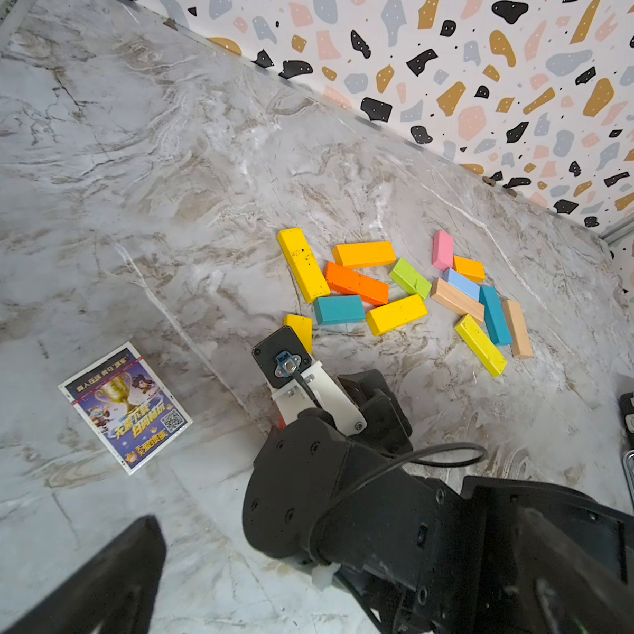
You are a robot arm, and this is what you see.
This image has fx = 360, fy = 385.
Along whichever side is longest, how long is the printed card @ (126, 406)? 88 mm.
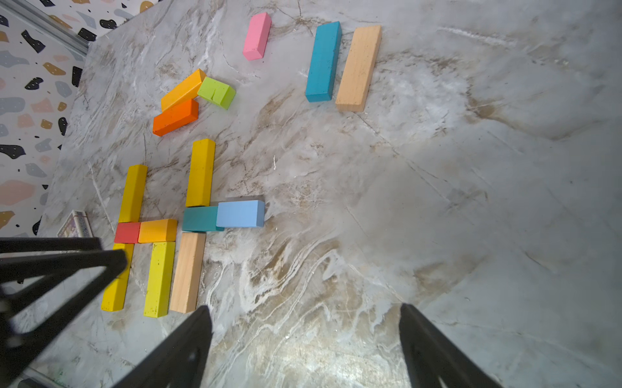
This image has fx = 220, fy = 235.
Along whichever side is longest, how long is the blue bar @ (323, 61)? 95 mm.
